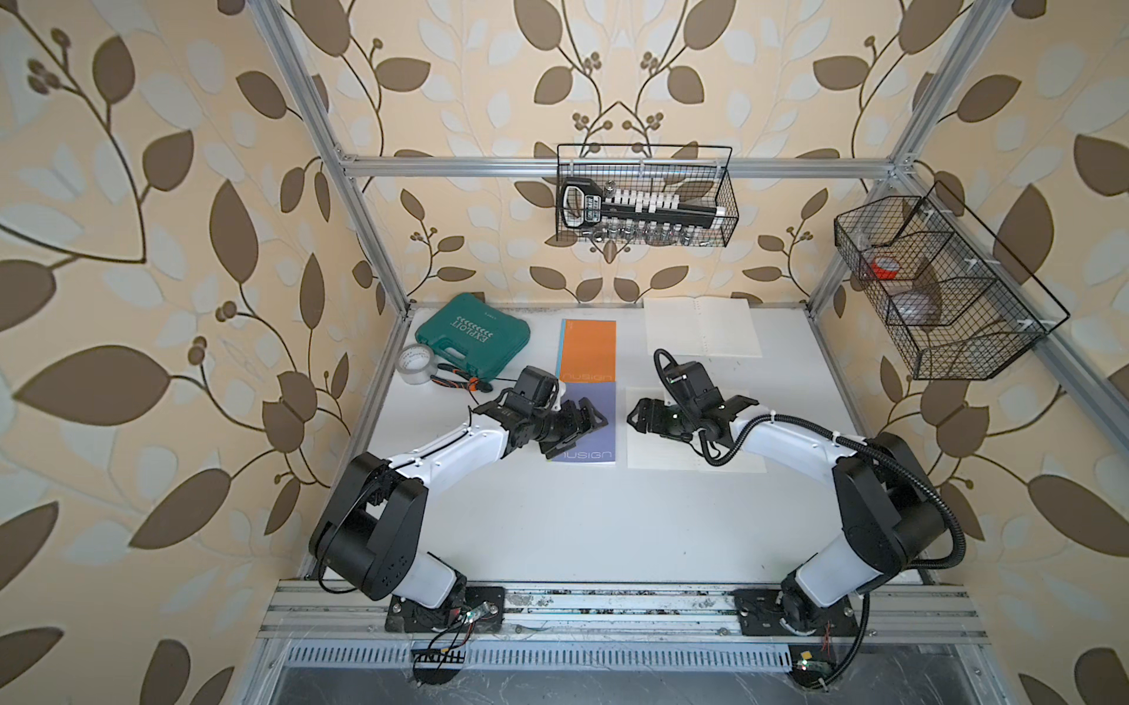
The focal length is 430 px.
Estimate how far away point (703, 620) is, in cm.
74.5
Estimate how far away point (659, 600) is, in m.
0.768
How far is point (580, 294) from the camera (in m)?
1.247
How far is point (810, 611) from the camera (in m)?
0.652
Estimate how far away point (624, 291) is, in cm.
123.6
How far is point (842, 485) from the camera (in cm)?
46.7
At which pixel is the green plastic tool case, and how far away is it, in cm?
(466, 333), 110.6 cm
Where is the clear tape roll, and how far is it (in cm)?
(417, 363), 110.3 cm
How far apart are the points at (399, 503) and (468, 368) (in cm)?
61.8
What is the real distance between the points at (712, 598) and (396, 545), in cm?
58.8
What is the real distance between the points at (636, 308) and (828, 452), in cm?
78.7
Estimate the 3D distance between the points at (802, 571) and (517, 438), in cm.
46.9
